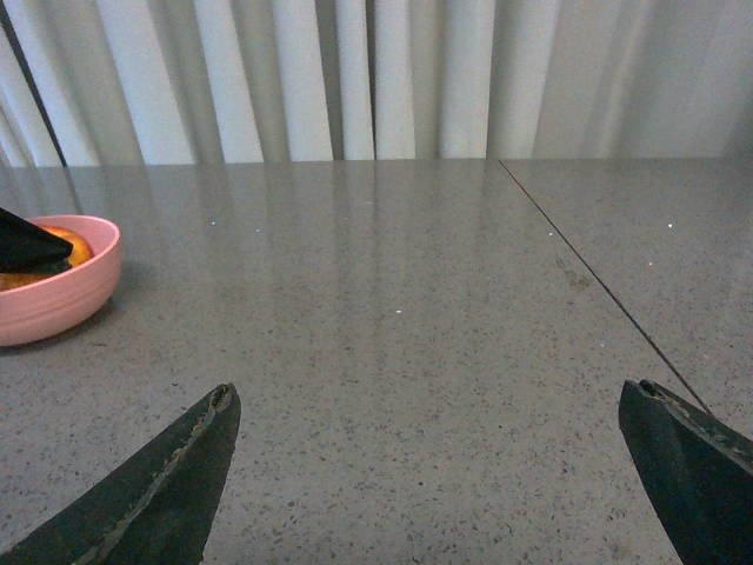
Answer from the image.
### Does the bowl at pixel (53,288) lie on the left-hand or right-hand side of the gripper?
left

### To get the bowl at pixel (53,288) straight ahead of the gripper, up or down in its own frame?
down

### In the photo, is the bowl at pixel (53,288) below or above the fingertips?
above

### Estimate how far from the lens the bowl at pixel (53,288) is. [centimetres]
28.6

